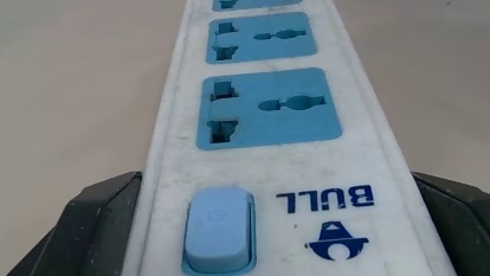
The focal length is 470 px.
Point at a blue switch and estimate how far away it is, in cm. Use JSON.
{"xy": [220, 249], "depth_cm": 7.4}
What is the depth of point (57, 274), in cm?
6.5
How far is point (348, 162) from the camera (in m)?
0.092
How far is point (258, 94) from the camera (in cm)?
11.8
